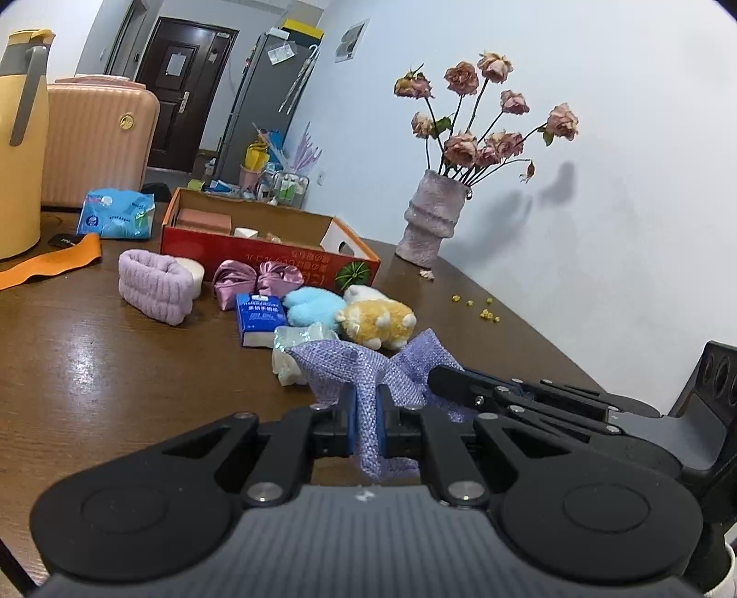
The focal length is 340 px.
Looking at this photo, would you say point x=572, y=256 is nearer to the camera than the lilac terry headband at x=155, y=285?
=> no
Where along the depth axis is the blue plush toy at x=312, y=305, counting from the camera? A rough figure will do.
=> ~412mm
How far away from the viewer does the yellow-and-white plush toy at x=376, y=322 sit? A rough figure will do.
=> ~393mm
The pink satin bow at x=258, y=280 nearer to the lens than the blue tissue pack at x=260, y=319?
=> no
